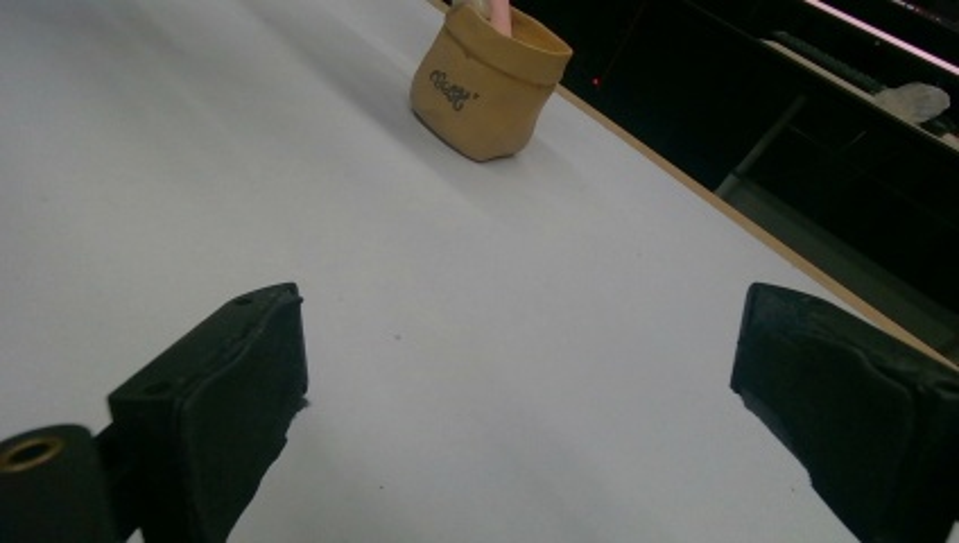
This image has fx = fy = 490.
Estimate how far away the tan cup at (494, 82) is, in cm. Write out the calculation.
Actual span ≈ 7.7 cm
Opposite edges: (430, 49), (542, 107)
Span in the image = √((542 - 430)² + (107 - 49)²) = 126 px
Distance = focal length · actual span / span in the image = 490 · 7.7 / 126 = 29.9 cm
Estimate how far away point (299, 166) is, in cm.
23.9
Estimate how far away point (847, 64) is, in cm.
131.1
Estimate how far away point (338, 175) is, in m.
0.246
